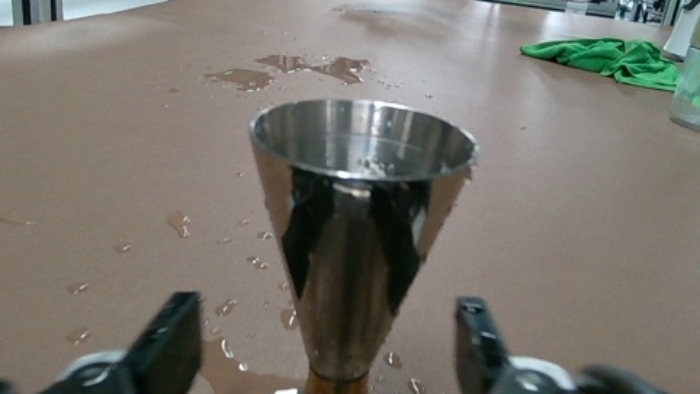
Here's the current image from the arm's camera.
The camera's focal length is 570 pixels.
Query: Point to a steel jigger, then give the depth in centimetres. If something is missing from the image, reply 'none'.
Result: 362,247, 12 cm
